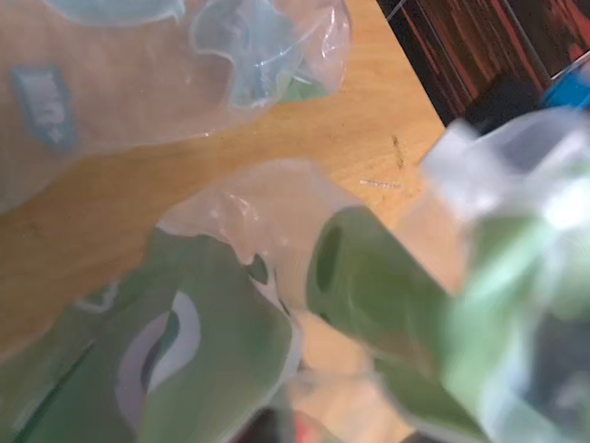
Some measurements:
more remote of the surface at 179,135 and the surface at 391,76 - the surface at 391,76
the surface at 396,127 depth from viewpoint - 48.5 cm
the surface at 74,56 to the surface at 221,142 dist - 10.9 cm
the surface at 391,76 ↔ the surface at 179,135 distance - 29.9 cm
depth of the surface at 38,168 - 29.5 cm
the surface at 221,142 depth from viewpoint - 36.5 cm
